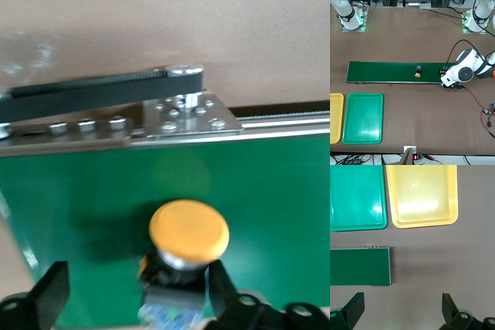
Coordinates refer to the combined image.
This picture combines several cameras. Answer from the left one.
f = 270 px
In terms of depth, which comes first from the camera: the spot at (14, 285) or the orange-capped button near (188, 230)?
The orange-capped button near (188, 230)
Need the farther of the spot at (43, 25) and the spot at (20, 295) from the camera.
The spot at (43, 25)
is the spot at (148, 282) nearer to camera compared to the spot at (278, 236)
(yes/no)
Yes
